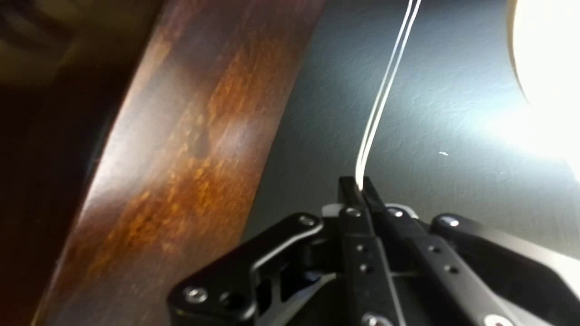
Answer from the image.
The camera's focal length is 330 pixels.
Which is the far one, point (257,85) or point (388,157)?
Options: point (388,157) | point (257,85)
point (388,157)
Would you say point (311,211) or point (95,87) is farther from the camera?
Options: point (311,211) | point (95,87)
point (311,211)
What distance separates point (257,85) from point (177,48)?
Options: 9.7 cm | 5.2 cm
5.2 cm
